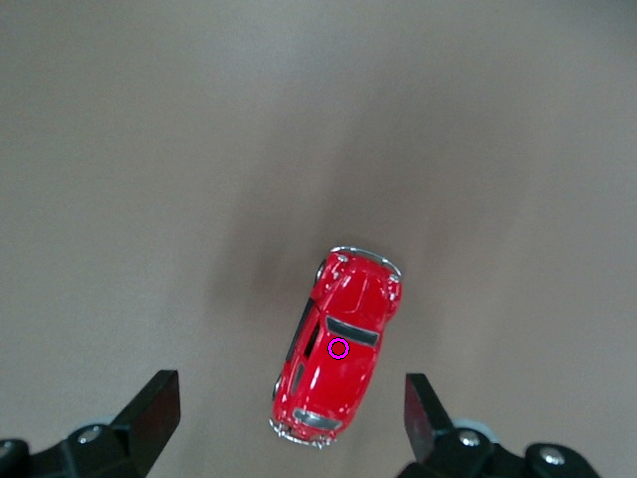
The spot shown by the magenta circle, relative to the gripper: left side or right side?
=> right
